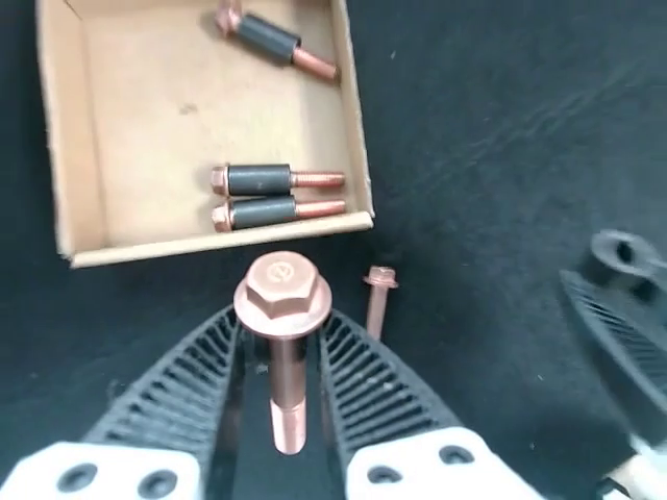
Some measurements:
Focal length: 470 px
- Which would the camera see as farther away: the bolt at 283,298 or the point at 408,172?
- It would be the point at 408,172.
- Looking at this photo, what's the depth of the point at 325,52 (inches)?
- Roughly 11.7 in.
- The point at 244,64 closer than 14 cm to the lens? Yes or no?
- No.
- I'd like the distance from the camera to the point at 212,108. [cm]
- Close to 29.1 cm.
